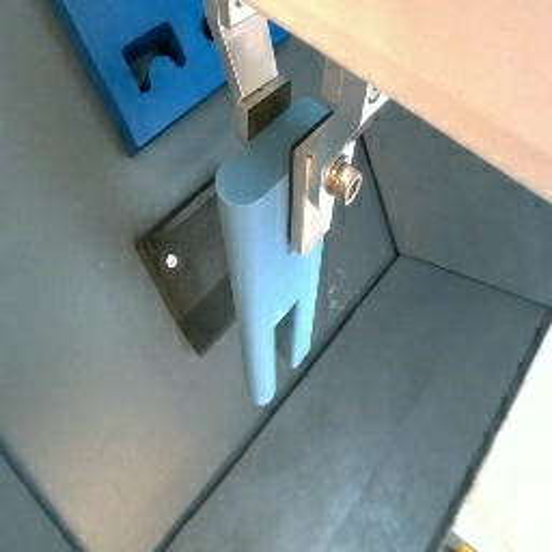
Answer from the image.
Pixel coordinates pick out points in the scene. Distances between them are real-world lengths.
The straight-line distance between the spot at pixel (x=499, y=516) and the spot at pixel (x=436, y=473) is 128 mm.
The straight-line distance between the spot at pixel (x=18, y=270) and the spot at pixel (x=111, y=266) is 75 mm.
The straight-line distance between the spot at pixel (x=391, y=320) and the spot at pixel (x=371, y=481) is 171 mm.
From the viewpoint of this photo, the spot at pixel (x=499, y=516) is 446 mm away.
Of the spot at pixel (x=371, y=481) and the spot at pixel (x=391, y=320), the more remote from the camera is the spot at pixel (x=391, y=320).
Between the spot at pixel (x=436, y=473) and the spot at pixel (x=18, y=270), the more distant from the lens is the spot at pixel (x=436, y=473).
